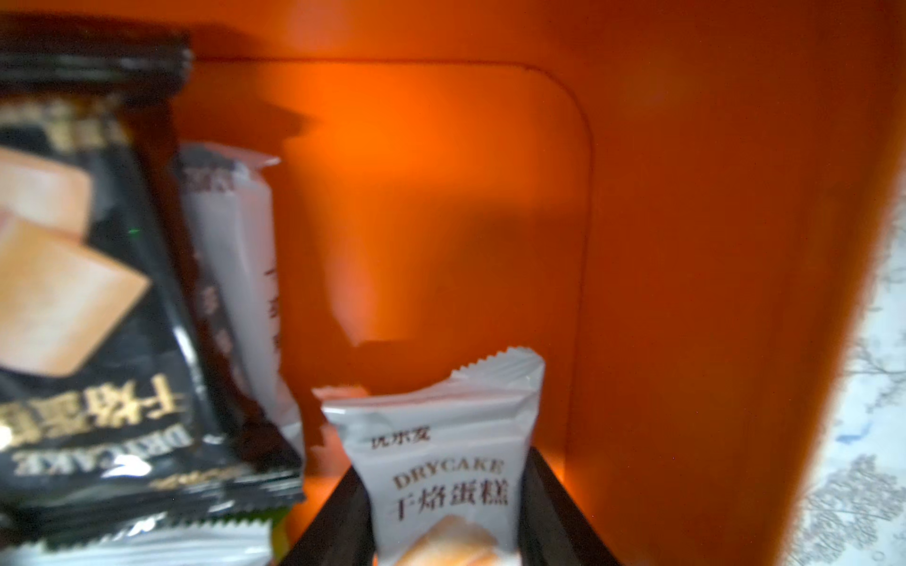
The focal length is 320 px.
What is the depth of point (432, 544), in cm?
7.6
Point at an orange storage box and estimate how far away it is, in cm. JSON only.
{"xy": [599, 183], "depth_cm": 7.7}
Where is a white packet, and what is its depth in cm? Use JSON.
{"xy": [435, 445], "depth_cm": 7.5}
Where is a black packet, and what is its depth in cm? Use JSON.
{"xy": [92, 75], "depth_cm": 4.5}
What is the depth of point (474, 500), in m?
0.08
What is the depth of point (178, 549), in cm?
6.8
